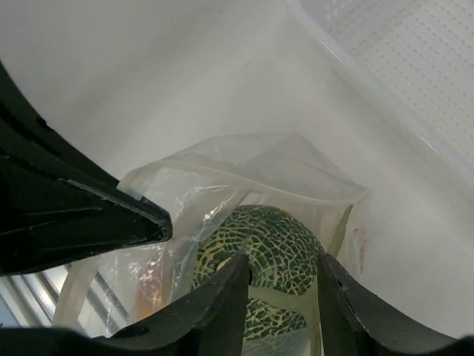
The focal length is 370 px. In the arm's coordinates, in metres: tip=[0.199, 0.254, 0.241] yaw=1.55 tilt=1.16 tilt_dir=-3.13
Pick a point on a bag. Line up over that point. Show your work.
Bag: pixel (294, 221)
Where the gripper would land: (291, 279)
Offset right in the image ≈ 0.000 m
Offset up in the image ≈ 0.043 m
Image right, in the arm's axes = (cos(yaw), sin(yaw)) = (cos(1.55), sin(1.55)) = (0.021, 1.000)
Image up, in the arm's axes = (-sin(yaw), cos(yaw)) = (-1.000, 0.021)
Move = offset right × image right + offset up × image up = 0.000 × (0.021, 1.000) + 0.043 × (-1.000, 0.021) = (-0.043, 0.001) m
New position = tip + move = (0.199, 0.254) + (-0.043, 0.001) = (0.156, 0.255) m
Distance to move = √((-0.043)² + 0.001²) = 0.043 m
Lined up before the move (within 0.02 m)? 0.043 ≥ 0.02, so no
